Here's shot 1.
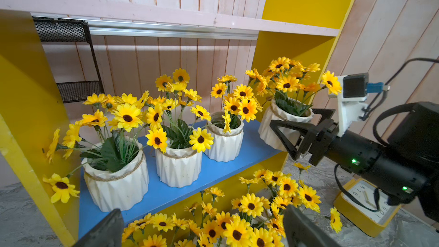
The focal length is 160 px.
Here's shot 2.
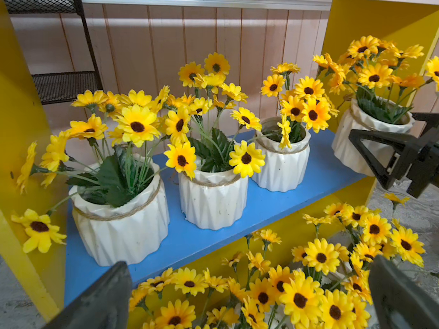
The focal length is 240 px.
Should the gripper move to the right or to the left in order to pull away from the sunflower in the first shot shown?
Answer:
right
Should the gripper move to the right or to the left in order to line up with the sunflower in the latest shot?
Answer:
left
